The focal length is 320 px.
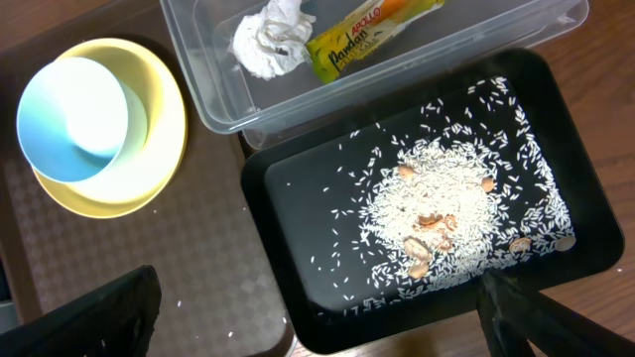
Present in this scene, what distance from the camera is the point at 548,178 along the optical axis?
0.932ft

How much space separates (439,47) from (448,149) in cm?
11.3

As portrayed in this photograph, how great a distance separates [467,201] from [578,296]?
12.5 centimetres

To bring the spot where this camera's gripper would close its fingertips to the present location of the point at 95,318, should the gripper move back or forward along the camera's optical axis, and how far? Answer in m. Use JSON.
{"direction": "back", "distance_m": 0.026}

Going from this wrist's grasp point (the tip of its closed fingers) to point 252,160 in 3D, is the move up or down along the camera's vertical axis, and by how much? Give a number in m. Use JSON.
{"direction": "up", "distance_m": 0.051}

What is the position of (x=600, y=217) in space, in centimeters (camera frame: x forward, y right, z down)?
(25.7, 23.1, 3.3)

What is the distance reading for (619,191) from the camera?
0.912 ft

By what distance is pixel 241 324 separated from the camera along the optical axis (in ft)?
1.06

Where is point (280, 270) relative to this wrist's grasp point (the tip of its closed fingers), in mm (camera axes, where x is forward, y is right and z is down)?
(209, -32, 53)

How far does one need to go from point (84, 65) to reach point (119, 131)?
68 millimetres

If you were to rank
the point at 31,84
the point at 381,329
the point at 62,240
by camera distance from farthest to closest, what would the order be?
the point at 62,240 → the point at 31,84 → the point at 381,329

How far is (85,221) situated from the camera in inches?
13.91

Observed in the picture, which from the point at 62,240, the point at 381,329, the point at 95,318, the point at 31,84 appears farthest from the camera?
the point at 62,240

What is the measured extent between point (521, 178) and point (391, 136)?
12.1cm

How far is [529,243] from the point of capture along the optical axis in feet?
0.94

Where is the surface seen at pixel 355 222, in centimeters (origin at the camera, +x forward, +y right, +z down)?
(30.8, 3.9, 4.4)

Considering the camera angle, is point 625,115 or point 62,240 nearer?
point 625,115

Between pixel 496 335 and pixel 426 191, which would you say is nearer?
pixel 496 335

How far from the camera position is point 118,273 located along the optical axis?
13.60 inches

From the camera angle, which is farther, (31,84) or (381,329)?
(31,84)

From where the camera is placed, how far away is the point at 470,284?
29.1 cm

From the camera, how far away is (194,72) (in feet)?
0.75

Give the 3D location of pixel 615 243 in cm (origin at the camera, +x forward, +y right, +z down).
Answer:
(24.9, 23.5, 5.2)

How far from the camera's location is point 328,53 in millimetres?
295

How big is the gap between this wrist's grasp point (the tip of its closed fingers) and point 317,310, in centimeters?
23.9

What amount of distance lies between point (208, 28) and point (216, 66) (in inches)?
1.98

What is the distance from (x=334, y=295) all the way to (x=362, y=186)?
0.355ft
